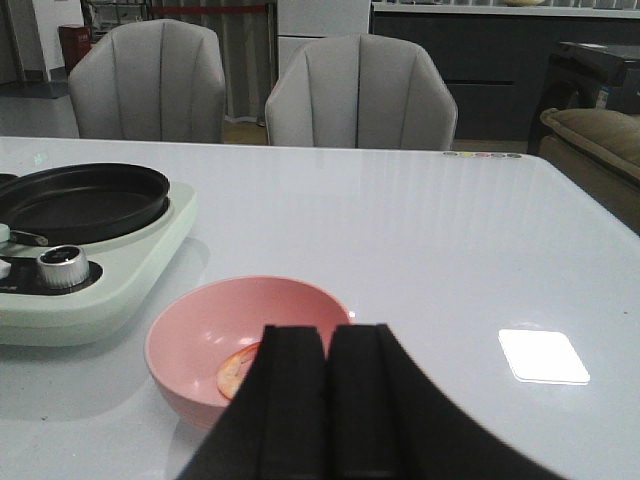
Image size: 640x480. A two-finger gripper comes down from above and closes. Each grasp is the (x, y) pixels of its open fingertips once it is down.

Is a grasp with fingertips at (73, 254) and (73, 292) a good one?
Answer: Yes

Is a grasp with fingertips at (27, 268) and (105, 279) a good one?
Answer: Yes

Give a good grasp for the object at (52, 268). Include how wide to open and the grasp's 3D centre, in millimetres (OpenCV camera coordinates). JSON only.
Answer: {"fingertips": [[22, 283], [104, 265]], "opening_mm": 56, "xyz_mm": [-190, 35, 375]}

